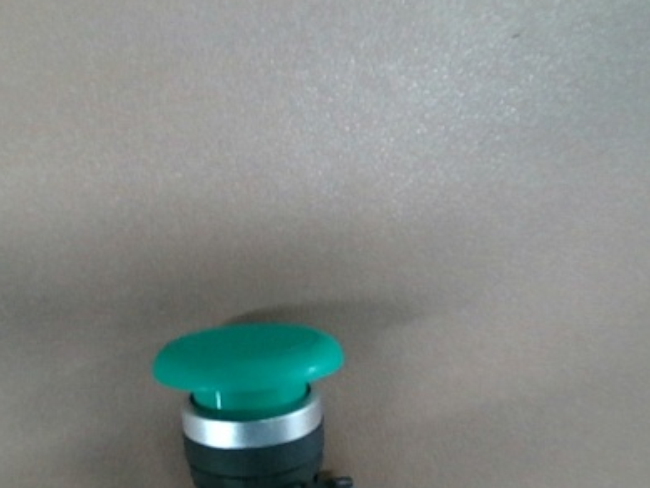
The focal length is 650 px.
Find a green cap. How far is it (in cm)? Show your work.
Location: (243, 370)
Edge pixels: (152, 371), (336, 371)
Span in pixels = 336 - 152 = 184 px
Real span: about 3.7 cm
Distance = focal length * real span / span in pixels = 650 * 3.7 / 184 = 13.1 cm
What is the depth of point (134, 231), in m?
0.142
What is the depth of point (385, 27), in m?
0.134
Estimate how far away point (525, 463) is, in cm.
15.4
